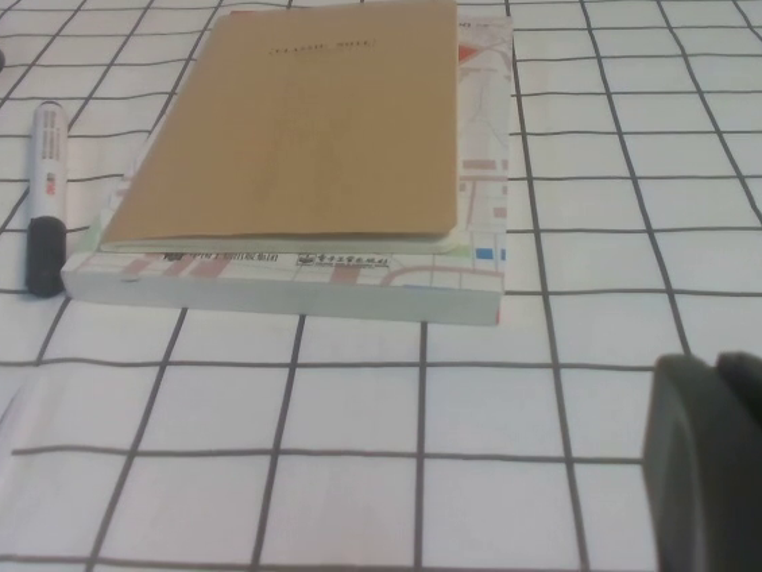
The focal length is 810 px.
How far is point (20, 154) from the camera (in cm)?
42.0
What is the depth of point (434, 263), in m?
0.315
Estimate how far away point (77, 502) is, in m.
0.260
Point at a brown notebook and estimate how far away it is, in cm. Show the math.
Pixel: (308, 136)
Edge pixels: (163, 126), (456, 126)
Span in the image = 456 - 163 = 293 px
Real span ~ 14.0 cm
Distance from the camera = focal length * real span / span in the image = 810 * 14.0 / 293 = 38.7 cm
